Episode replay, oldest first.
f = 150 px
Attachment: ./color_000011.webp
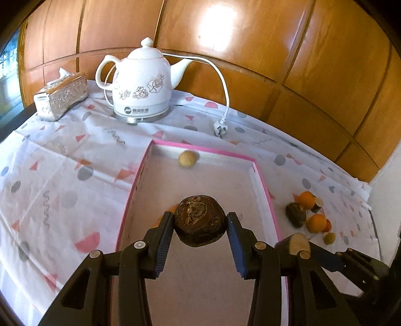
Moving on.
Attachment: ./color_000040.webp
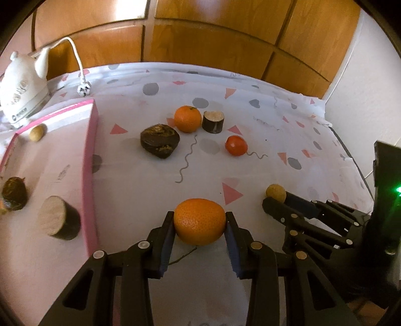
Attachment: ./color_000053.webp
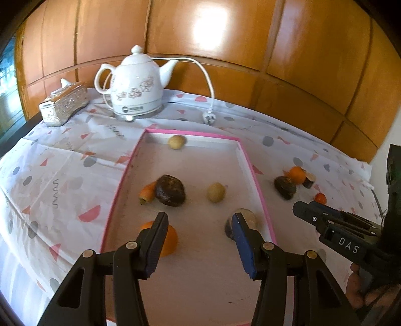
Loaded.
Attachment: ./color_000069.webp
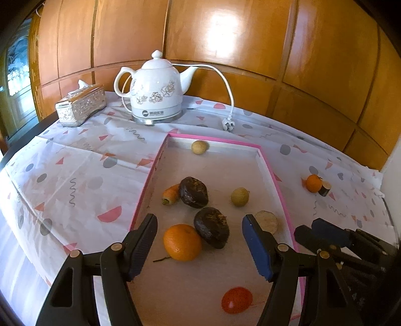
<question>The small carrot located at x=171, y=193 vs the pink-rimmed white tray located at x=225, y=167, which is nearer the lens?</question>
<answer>small carrot</answer>
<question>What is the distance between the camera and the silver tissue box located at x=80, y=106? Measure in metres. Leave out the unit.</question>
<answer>0.342</answer>
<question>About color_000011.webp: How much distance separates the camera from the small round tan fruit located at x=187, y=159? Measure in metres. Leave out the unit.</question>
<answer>0.241</answer>
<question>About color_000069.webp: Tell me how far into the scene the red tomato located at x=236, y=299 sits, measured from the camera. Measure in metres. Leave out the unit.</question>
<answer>0.104</answer>
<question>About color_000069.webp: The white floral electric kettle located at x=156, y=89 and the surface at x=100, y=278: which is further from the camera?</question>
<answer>white floral electric kettle located at x=156, y=89</answer>
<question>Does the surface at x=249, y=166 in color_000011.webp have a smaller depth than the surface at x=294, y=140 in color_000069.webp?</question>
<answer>yes</answer>
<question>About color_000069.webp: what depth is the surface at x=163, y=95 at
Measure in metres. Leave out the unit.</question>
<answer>0.333</answer>
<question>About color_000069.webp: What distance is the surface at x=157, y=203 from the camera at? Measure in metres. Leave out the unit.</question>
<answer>0.203</answer>
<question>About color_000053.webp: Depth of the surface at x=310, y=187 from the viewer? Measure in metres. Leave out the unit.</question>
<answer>0.281</answer>
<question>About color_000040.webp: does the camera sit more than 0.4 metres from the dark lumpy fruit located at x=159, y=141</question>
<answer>no</answer>
